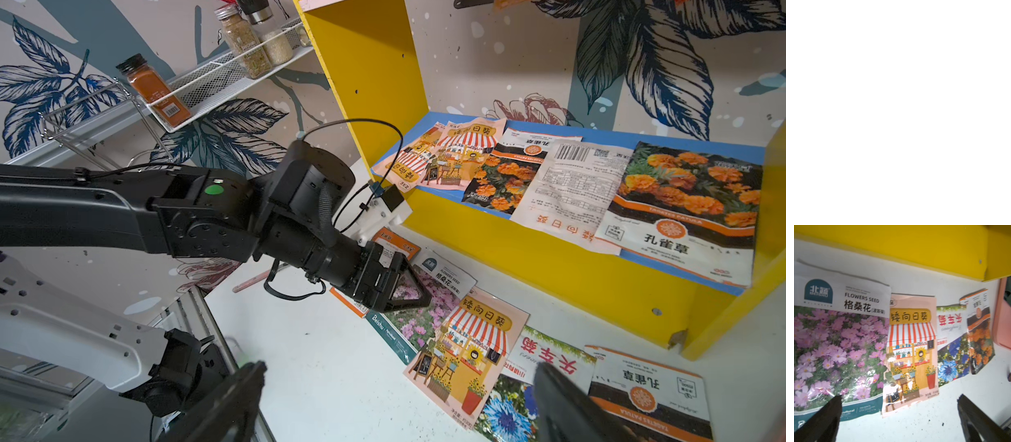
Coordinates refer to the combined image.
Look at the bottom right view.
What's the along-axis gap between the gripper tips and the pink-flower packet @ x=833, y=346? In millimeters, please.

58 mm.

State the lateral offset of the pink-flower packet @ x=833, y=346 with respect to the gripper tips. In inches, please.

3.1 in to the left.

